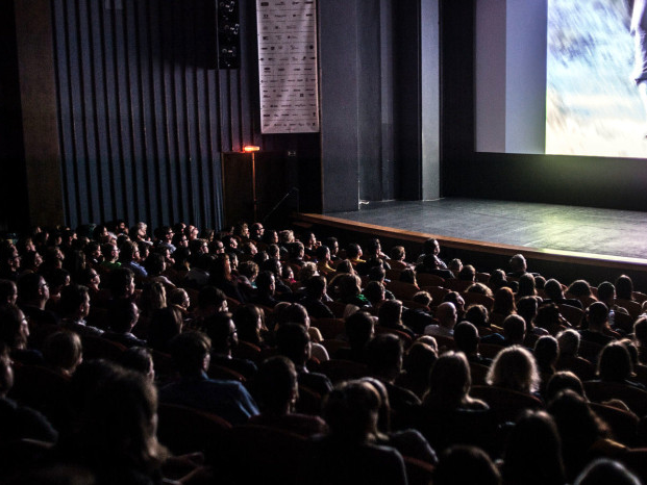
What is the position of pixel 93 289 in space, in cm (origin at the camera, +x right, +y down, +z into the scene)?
(-173, 36, 592)

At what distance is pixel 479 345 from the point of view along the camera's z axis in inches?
179

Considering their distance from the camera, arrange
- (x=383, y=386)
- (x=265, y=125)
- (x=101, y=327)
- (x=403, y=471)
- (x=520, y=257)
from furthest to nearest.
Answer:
(x=265, y=125)
(x=520, y=257)
(x=101, y=327)
(x=383, y=386)
(x=403, y=471)

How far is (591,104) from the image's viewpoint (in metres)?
13.5

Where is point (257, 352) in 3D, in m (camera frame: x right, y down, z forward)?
(-0.34, 0.57, 4.03)

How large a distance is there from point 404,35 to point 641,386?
12572mm

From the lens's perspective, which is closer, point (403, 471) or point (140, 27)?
point (403, 471)

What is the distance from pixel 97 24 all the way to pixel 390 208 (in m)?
5.94

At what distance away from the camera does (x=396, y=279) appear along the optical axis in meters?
8.02

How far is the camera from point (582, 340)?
16.3 feet

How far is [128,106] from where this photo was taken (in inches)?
506

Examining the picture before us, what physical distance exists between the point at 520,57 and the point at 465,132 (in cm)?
207

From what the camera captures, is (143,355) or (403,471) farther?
(143,355)

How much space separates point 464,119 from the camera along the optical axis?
16046 millimetres

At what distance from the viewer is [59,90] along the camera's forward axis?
12.1 meters

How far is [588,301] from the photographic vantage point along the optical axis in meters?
6.66

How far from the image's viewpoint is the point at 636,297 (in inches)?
310

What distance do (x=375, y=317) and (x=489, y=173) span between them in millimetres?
11300

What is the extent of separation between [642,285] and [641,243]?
62.5 inches

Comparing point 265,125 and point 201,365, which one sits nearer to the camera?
point 201,365

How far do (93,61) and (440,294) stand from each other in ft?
26.2

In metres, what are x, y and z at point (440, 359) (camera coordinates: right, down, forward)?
(0.45, 0.45, 2.95)

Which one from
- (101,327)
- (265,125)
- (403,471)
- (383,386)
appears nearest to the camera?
(403,471)
